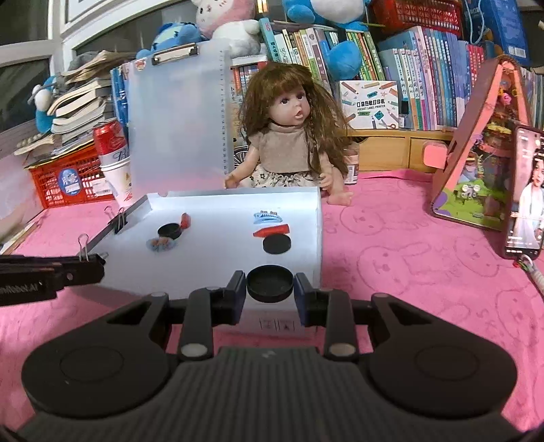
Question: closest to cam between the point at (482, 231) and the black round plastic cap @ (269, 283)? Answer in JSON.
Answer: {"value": "black round plastic cap @ (269, 283)"}

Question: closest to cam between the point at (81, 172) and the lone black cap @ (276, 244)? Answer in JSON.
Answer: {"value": "lone black cap @ (276, 244)"}

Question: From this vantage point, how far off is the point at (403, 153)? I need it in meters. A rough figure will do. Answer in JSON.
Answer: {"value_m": 0.44}

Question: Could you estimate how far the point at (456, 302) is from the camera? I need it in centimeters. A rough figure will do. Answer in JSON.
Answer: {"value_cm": 19}

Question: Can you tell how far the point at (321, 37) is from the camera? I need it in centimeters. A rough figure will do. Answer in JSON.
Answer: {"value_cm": 42}

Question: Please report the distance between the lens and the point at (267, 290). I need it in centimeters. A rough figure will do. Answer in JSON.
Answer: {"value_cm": 15}

